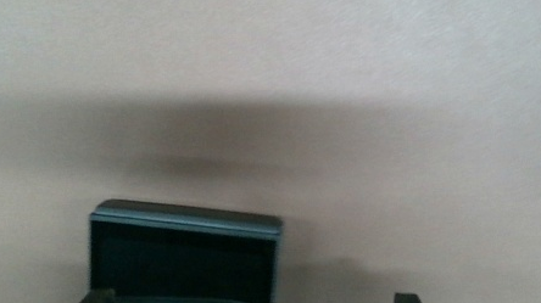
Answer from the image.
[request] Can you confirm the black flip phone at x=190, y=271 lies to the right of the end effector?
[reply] no
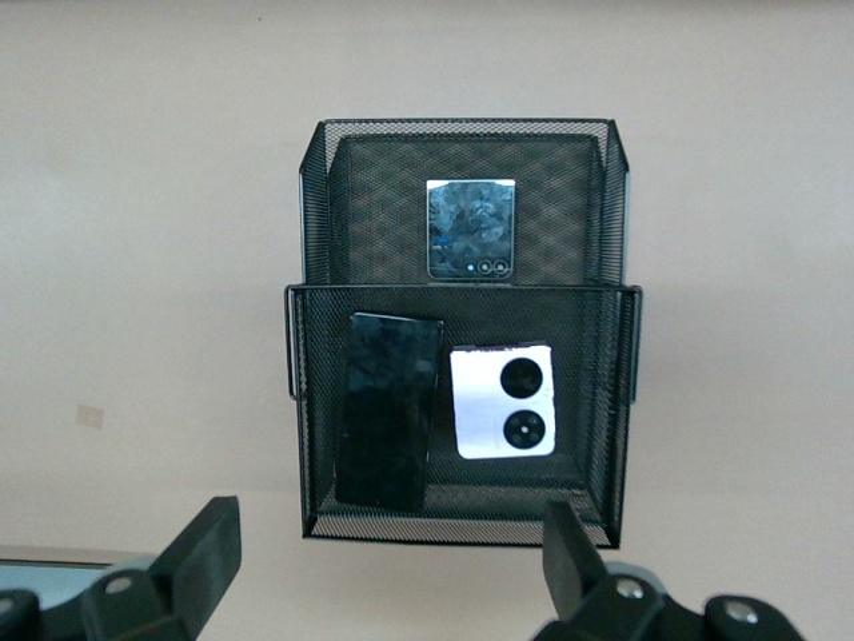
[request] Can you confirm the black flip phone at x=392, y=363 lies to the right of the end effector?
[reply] no
